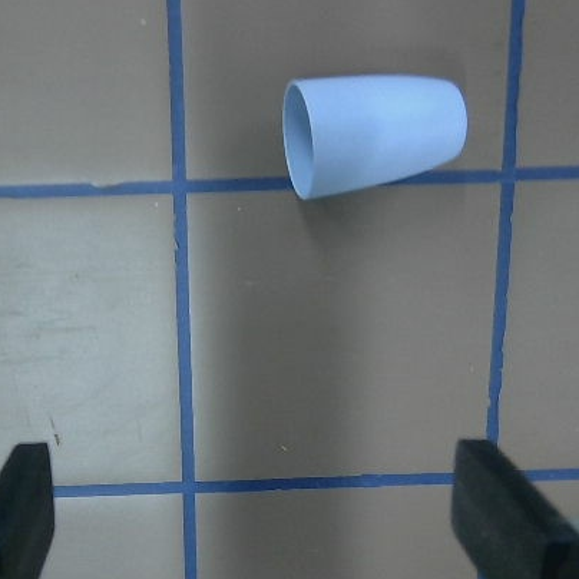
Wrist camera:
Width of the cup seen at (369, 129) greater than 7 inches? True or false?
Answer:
false
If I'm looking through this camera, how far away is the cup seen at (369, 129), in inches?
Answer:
16.8 inches
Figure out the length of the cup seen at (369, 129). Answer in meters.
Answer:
0.122 meters
